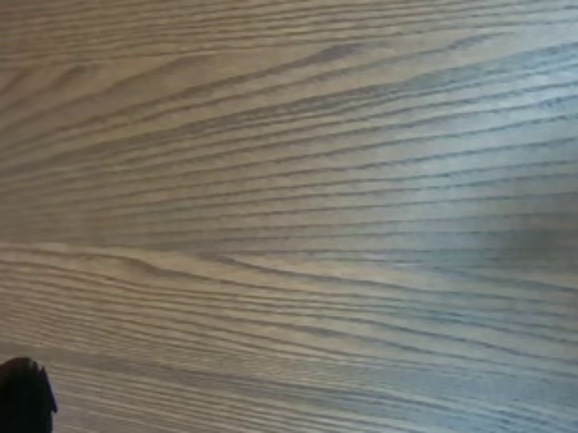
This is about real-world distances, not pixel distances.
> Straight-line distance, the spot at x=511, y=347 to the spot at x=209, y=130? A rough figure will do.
21 cm
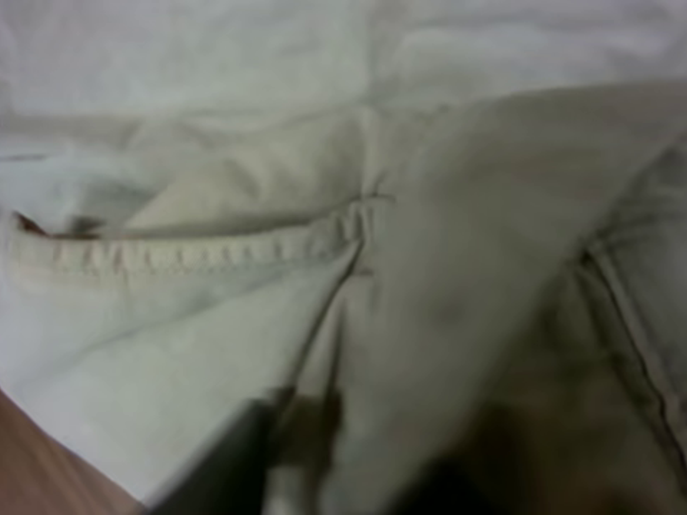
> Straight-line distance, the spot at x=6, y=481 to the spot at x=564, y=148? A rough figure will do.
26 cm
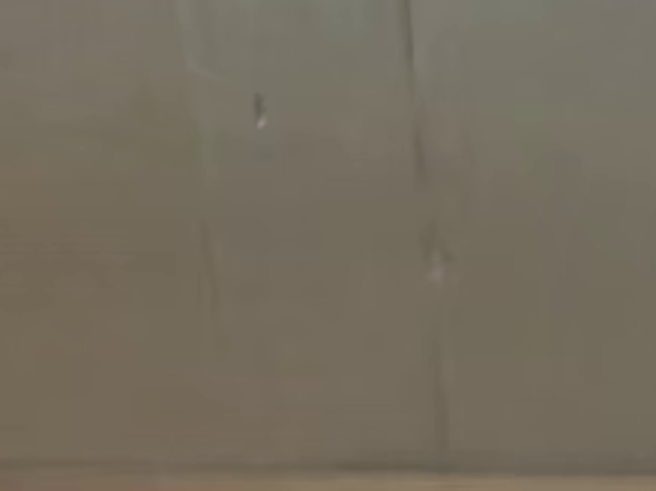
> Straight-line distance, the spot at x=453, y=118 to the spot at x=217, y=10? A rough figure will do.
16 cm
